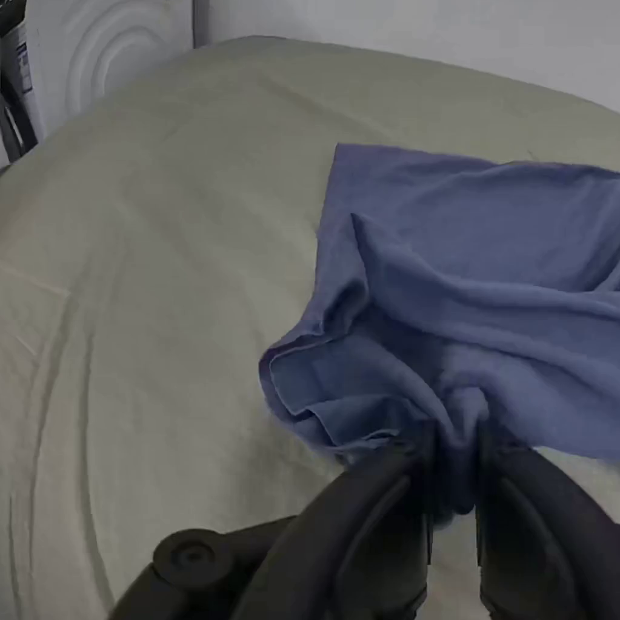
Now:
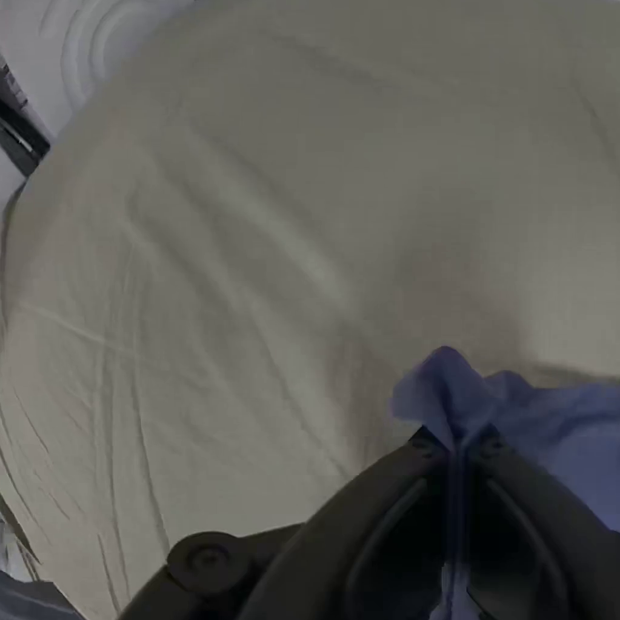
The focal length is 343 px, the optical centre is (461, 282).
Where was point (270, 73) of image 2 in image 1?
[268, 108]
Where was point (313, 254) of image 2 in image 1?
[300, 235]
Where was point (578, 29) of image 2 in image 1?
[532, 108]
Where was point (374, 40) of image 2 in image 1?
[360, 98]
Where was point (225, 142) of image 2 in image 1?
[224, 150]
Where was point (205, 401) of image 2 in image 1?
[165, 351]
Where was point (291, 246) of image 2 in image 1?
[280, 228]
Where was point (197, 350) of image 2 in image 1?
[168, 304]
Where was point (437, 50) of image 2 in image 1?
[413, 110]
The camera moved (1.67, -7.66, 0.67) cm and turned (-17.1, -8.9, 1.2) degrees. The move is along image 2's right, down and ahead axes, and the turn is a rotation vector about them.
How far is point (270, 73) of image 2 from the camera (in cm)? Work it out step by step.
In image 1: (268, 108)
Lens distortion: too large to triangulate
Depth ≈ 29.2 cm
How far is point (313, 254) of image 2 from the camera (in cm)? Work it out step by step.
In image 1: (300, 235)
Lens distortion: too large to triangulate
Depth ≈ 20.5 cm
